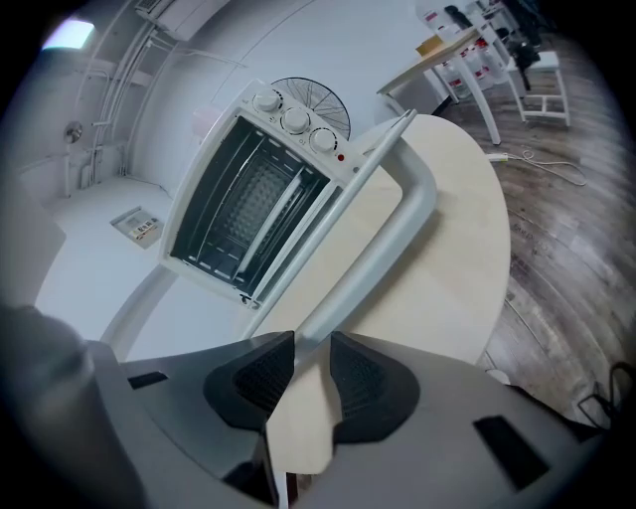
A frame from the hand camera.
Estimate depth: the spot at (x=441, y=279).
about 7.1 cm
Please report how much more distance separates the camera from the spot at (x=248, y=285) than from the spot at (x=319, y=166).
about 9.6 cm
distance from camera to the spot at (x=349, y=348)?
about 7.7 cm
I want to know how far the spot at (x=225, y=147) is from the camera.
about 21.8 cm
